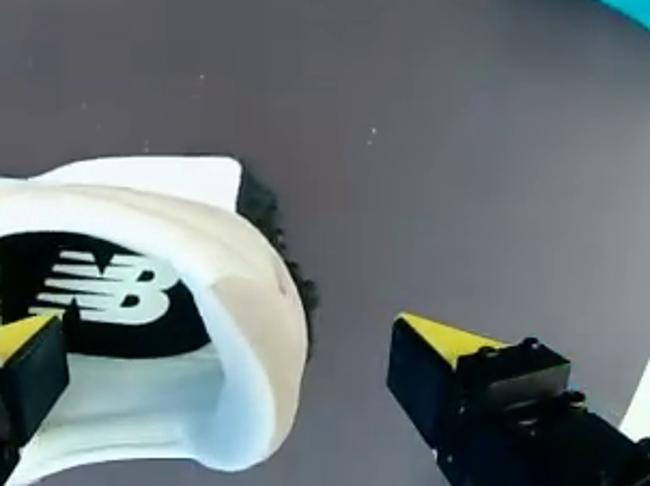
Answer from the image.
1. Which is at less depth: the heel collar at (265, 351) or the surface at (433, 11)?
The heel collar at (265, 351).
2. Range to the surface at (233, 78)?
18.3 cm.
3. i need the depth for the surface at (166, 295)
15.5 cm.
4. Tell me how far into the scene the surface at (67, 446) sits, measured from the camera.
11.7 cm.
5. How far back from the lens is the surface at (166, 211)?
11.7 cm.
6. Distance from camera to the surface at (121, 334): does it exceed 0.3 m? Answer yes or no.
No.
